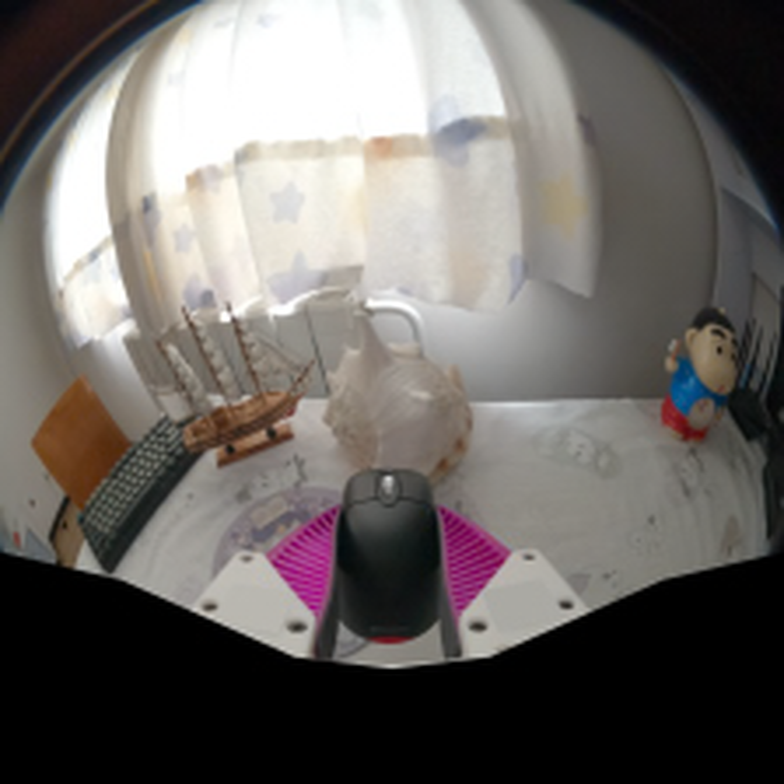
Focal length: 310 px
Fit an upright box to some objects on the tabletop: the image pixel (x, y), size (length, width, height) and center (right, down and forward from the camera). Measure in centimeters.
- large white seashell: [390, 407], [20.5, 12.9, 14.6], [2.7, 1.6, 36.7] cm

